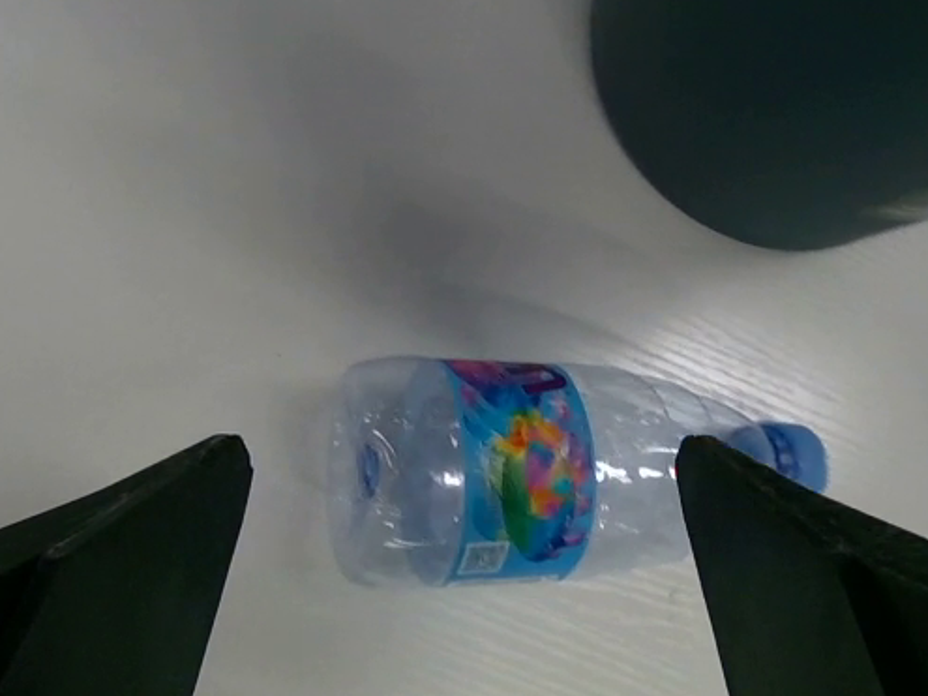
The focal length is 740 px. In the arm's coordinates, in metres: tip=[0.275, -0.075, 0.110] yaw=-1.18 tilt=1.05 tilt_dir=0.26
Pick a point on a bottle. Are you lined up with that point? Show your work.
Bottle: at (477, 471)
Going straight down, the gripper lands at: (409, 461)
Offset right in the picture ≈ 0.012 m
Offset up in the picture ≈ -0.004 m
Picture right, in the arm's axes = (cos(yaw), sin(yaw)) = (cos(-1.18), sin(-1.18)) = (0.381, -0.925)
Picture up, in the arm's axes = (-sin(yaw), cos(yaw)) = (0.925, 0.381)
Move = offset right * picture right + offset up * picture up = 0.012 * (0.381, -0.925) + (-0.004) * (0.925, 0.381) = (0.001, -0.013) m
New position = tip + move = (0.275, -0.075) + (0.001, -0.013) = (0.276, -0.088) m
Distance to move = sqrt(0.001^2 + (-0.013)^2) = 0.013 m
Lined up (within 0.02 m)? 0.013 < 0.02, so yes
